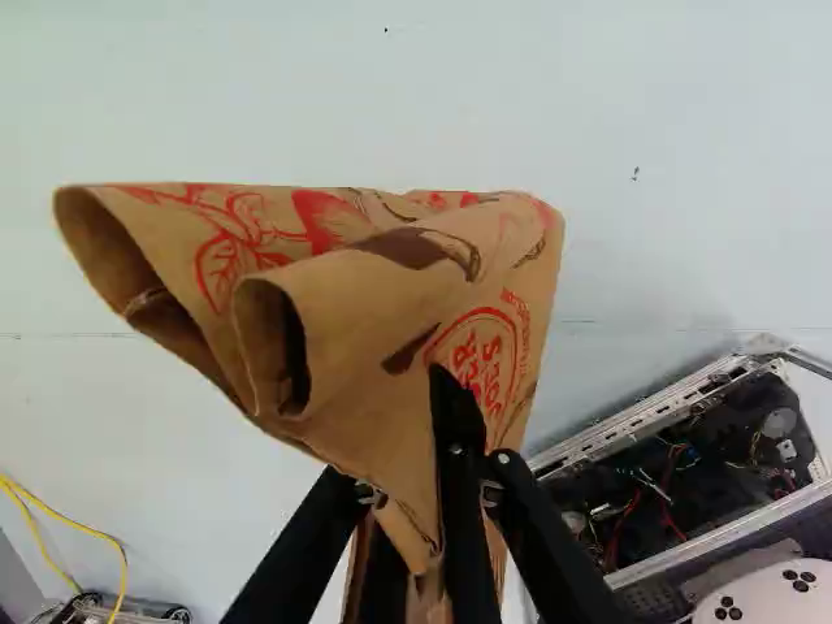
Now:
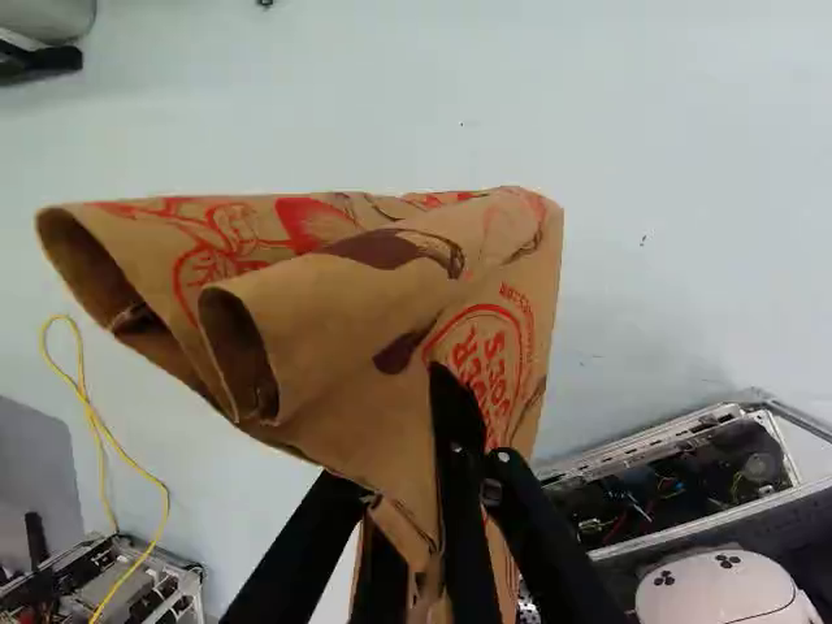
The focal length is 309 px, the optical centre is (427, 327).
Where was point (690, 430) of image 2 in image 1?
[700, 391]
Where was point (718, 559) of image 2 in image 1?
[787, 578]
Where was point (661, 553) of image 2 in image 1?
[708, 563]
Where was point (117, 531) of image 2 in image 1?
[77, 589]
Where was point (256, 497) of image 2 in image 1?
[223, 533]
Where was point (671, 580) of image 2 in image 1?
[737, 612]
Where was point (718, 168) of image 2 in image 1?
[718, 70]
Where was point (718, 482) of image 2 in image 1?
[735, 446]
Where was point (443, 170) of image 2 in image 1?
[371, 103]
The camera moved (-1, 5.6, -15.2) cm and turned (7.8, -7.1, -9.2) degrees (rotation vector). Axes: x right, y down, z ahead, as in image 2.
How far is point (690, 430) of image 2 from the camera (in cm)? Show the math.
In image 1: (700, 391)
Lens distortion: small
Without the rotation = (700, 391) rotated by (-7.8, 7.1, 9.2) degrees = (774, 504)
Shift in x = 774 - 690 = 84 px
Pixels from centre = 774 - 427 = 347 px
Depth = (focal length · move right - pixels from centre · move ahead) / shift = (309 · (-1) - 347 · (-15.2)) / 84 = (-309 - (-5274.4)) / 84 = 4965.4 / 84 = 59.1 cm
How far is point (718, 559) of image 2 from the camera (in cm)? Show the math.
In image 1: (787, 578)
Lens distortion: too large to triangulate
Depth by eye ≈ 34.3 cm
